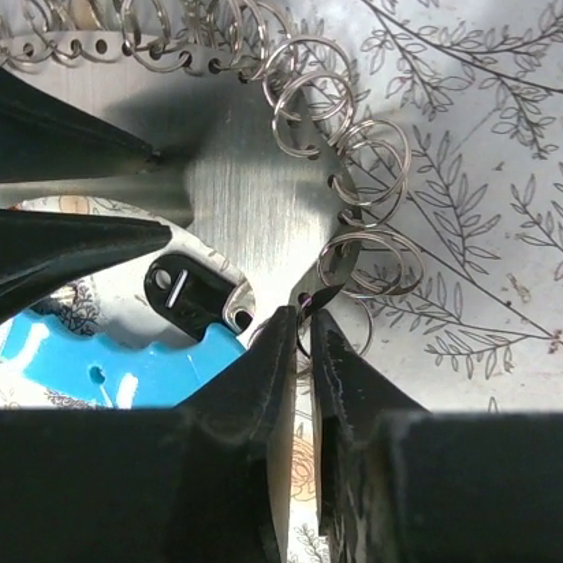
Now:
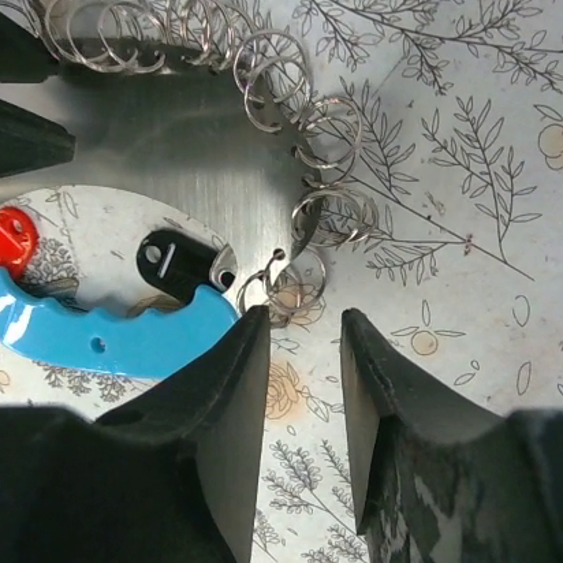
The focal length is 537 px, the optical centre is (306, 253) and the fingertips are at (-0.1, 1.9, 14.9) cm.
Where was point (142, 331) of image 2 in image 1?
[145, 365]
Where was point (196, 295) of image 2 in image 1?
[206, 335]
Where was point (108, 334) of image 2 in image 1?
[109, 364]
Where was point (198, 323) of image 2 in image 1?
[206, 364]
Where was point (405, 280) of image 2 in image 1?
[471, 372]
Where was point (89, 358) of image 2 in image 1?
[87, 388]
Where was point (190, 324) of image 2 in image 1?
[197, 364]
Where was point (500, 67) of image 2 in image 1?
out of view
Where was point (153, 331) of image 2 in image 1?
[157, 367]
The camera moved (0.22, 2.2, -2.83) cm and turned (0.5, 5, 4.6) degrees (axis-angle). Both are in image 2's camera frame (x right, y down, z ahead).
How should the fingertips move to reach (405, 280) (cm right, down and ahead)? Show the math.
Match in image 1: (471, 372)
Lens distortion: small
Without the rotation = (471, 372) rotated by (-0.5, -5, -4.6) degrees = (430, 363)
Parallax in y = 363 - 280 = 83 px
Pixels from centre = 363 - 253 = 110 px
Depth = (focal length * move down - pixels from centre * move ahead) / parallax = (537 * 2.2 - 110 * (-2.83)) / 83 = (1181.4 - (-311.3)) / 83 = 1492.7 / 83 = 18.0 cm
Right of the camera = (x - centre x) * depth / focal length = (405 - 306) * 18.0 / 537 = 3.3 cm
Down from the camera = (y - centre y) * depth / focal length = (280 - 253) * 18.0 / 537 = 0.9 cm
From the fingertips = (right, down, depth) - fingertips = (3.3, 0.9, 18.0) - (-0.1, 1.9, 14.9) = (3.4, -1.0, 3.1) cm
If I closed now, would that point be between the fingertips? no
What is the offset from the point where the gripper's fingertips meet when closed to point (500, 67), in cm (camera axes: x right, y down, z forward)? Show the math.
Match in image 1: out of view, so can't triangulate
Depth ≈ 15.3 cm
Right of the camera = (x - centre x) * depth / focal length = (500 - 306) * 15.3 / 537 = 5.5 cm
Down from the camera = (y - centre y) * depth / focal length = (67 - 253) * 15.3 / 537 = -5.3 cm
From the fingertips = (right, down, depth) - fingertips = (5.5, -5.3, 15.3) - (-0.1, 1.9, 14.9) = (5.6, -7.2, 0.4) cm
If I closed now, would that point be between the fingertips? no
